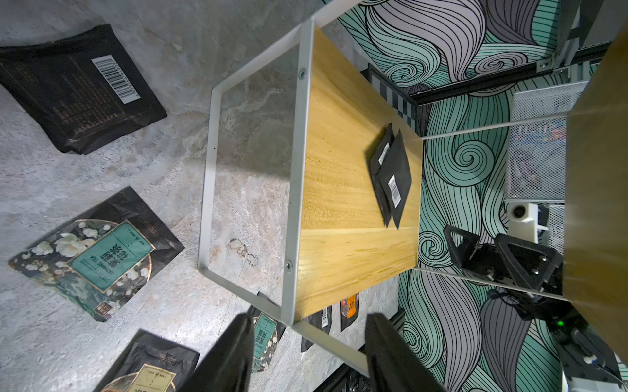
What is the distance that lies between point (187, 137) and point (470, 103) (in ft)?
2.794

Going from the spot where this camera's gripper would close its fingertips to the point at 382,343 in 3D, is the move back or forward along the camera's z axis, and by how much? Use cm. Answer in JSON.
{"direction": "back", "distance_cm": 2.0}

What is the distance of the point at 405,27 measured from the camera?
525 millimetres

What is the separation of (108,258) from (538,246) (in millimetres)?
527

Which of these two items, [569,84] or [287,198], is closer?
[287,198]

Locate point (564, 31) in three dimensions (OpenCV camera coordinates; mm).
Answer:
(555, -345, 480)

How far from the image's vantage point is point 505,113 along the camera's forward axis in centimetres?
66.6

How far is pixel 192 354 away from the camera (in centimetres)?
25.2

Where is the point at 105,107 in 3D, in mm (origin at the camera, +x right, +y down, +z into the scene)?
(-178, -76, 191)

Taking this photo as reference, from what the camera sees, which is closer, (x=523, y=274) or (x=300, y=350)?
(x=523, y=274)

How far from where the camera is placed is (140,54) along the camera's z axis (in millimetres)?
213

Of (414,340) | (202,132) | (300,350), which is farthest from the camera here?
(414,340)

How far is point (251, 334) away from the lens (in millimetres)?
92

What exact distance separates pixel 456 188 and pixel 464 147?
0.422 feet

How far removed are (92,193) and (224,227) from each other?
0.414 feet

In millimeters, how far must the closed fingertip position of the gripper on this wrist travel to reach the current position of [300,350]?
357

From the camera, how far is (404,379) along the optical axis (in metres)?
0.061

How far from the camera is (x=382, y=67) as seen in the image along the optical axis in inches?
26.29

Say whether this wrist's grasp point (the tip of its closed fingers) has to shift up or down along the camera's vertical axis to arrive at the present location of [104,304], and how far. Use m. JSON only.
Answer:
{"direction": "down", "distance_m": 0.036}

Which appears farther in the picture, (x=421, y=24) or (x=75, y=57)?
(x=421, y=24)

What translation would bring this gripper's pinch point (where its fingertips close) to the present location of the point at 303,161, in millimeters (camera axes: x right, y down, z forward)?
(-5, -75, 55)

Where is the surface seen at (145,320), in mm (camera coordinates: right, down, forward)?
(-165, 114, 220)

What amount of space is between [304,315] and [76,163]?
21.9 cm

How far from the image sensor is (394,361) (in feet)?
0.220

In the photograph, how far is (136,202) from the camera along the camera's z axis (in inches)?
8.35

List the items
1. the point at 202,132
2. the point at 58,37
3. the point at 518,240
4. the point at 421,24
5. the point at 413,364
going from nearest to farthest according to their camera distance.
the point at 413,364
the point at 58,37
the point at 202,132
the point at 518,240
the point at 421,24

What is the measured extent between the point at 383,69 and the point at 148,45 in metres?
0.640
